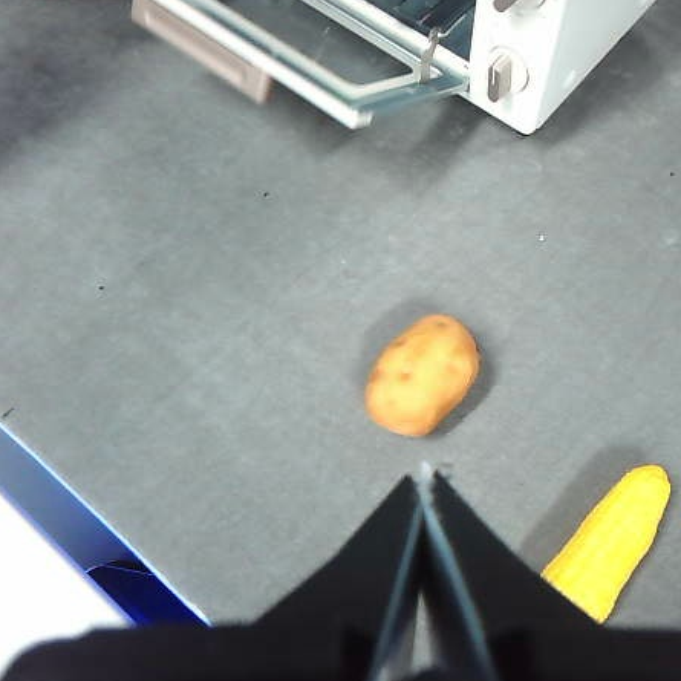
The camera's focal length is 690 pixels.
Along whichever side is longest, how long is the orange-brown potato at 423,374? Roughly is fine.
90 mm
What's the orange-brown potato at 423,374's width? Roughly is fine.
62 mm
how far away is the orange-brown potato at 423,374 from the camera in this shot
Roughly is fine.
447 mm
Distance, the orange-brown potato at 423,374 to the yellow corn cob at 609,542? Roughly is fine.
155 mm
What's the distance to the yellow corn cob at 609,542 from the camera position? Roughly is fine.
420 mm
